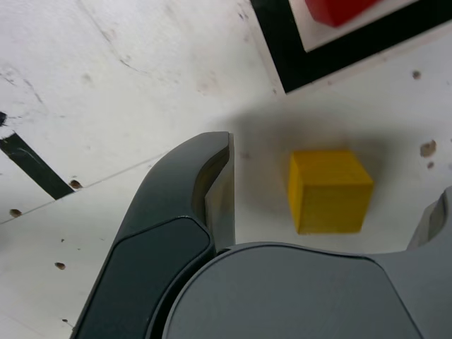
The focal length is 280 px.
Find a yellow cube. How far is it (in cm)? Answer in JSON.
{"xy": [330, 191], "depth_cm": 15.4}
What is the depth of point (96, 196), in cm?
21.0
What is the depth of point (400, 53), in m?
0.152
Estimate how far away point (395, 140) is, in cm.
18.1
